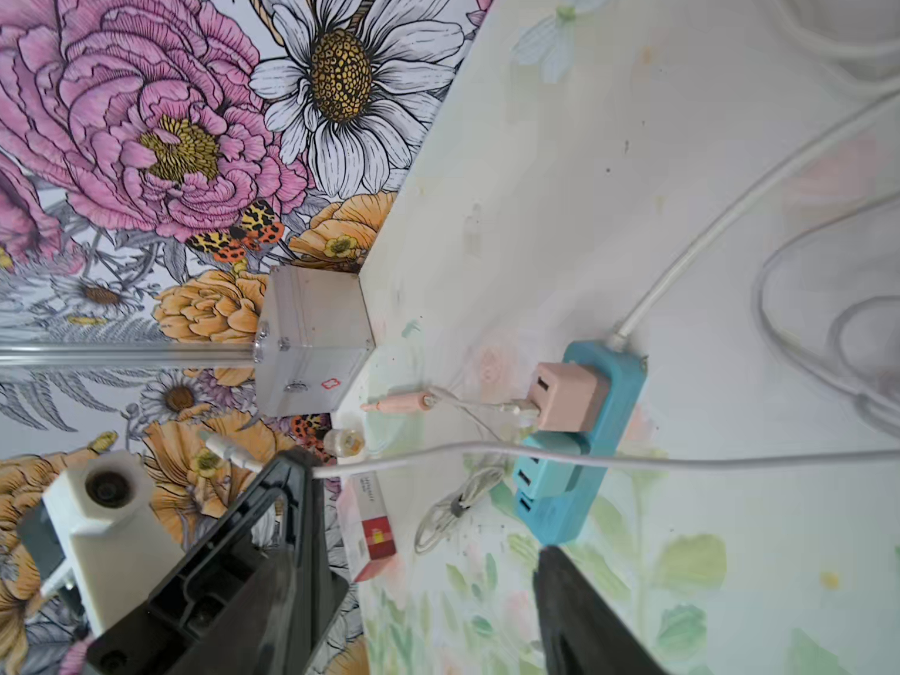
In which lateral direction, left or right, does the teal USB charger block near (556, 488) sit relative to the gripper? Right, as far as I can tell.
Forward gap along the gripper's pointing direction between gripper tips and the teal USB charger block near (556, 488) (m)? About 0.150 m along the axis.
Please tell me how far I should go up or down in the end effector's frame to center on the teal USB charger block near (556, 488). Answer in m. Shift 0.131 m down.
